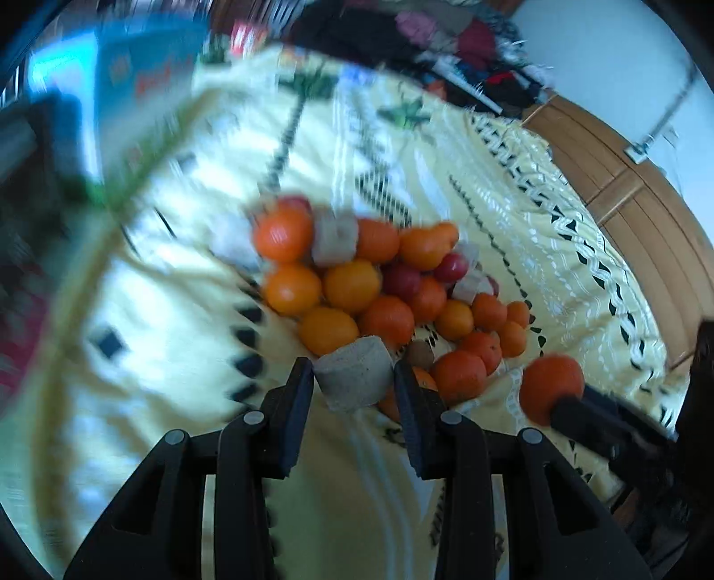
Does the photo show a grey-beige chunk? Yes.
